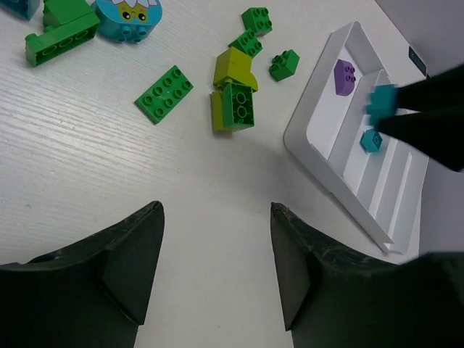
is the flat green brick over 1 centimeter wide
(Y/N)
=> Y
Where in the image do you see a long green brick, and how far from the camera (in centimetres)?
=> x=61, y=43, 24 centimeters
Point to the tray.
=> x=312, y=156
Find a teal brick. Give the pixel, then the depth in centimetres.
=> x=371, y=140, 52 centimeters
